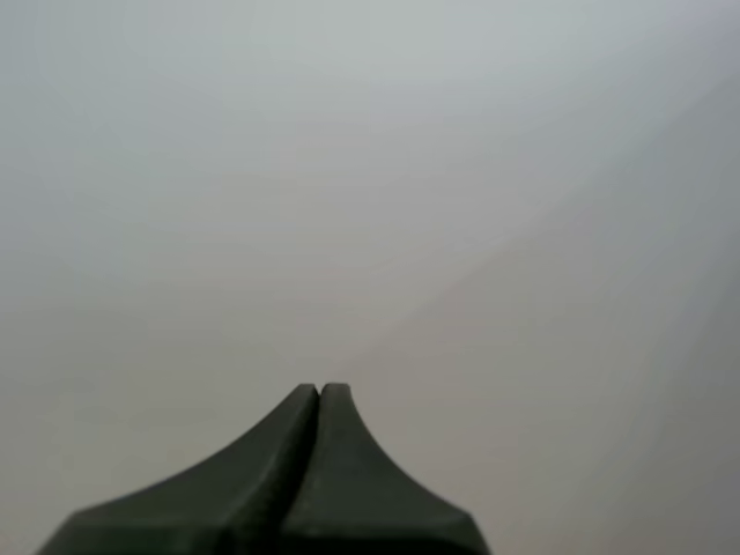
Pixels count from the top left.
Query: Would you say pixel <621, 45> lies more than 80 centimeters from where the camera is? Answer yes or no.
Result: no
